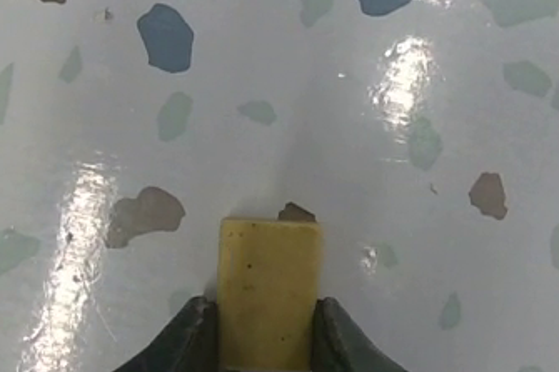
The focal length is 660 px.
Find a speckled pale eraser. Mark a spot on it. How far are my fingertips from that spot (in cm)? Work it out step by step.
Where the fingertips would meet: at (264, 312), depth ≈ 14.9 cm
Speckled pale eraser: at (269, 257), depth ≈ 14.2 cm
Ahead = object depth − fingertip depth = 14.2 − 14.9 = -0.7 cm
Right of the fingertips ≈ 0.1 cm
Down from the fingertips ≈ -1.3 cm
Total distance = √(ahead² + right² + down²) = √((-0.7)² + 0.1² + (-1.3)²) = 1.5 cm
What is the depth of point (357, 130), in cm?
15.0
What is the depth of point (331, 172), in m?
0.151
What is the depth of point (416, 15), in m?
0.148
